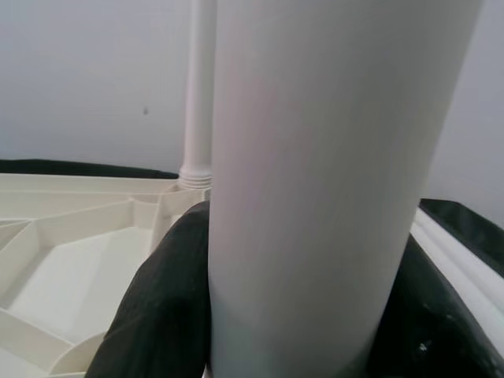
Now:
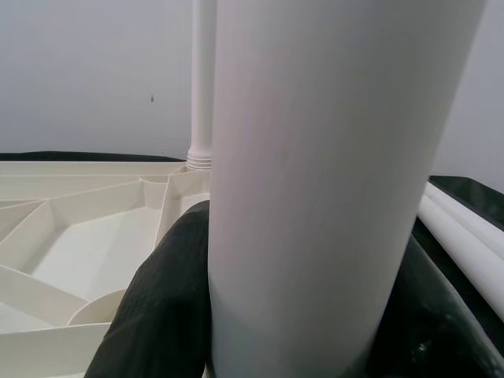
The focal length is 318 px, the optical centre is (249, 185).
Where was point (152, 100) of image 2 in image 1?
[145, 113]
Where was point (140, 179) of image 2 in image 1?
[130, 199]
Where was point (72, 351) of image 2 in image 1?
out of view
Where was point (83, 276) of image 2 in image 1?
[67, 308]
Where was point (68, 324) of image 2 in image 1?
[48, 375]
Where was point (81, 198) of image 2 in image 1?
[68, 218]
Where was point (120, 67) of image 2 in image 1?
[114, 78]
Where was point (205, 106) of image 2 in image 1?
[199, 126]
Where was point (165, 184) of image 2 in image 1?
[156, 205]
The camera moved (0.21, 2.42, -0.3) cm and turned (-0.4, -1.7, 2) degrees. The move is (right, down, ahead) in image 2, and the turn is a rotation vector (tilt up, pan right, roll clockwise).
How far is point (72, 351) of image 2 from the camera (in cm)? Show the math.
Match in image 1: out of view, so can't triangulate
Depth by eye ≈ 15.6 cm
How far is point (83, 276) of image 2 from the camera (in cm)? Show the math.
Match in image 1: (67, 308)
Lens distortion: small
Corrected for the turn = (67, 308) rotated by (0.4, 1.7, -2) degrees = (84, 309)
Shift in y = 309 - 276 = 33 px
Pixels from centre = 309 - 185 = 124 px
Depth = (focal length * move down - pixels from centre * move ahead) / shift = (318 * 2.42 - 124 * (-0.3)) / 33 = (769.56 - (-37.2)) / 33 = 806.76 / 33 = 24.4 cm
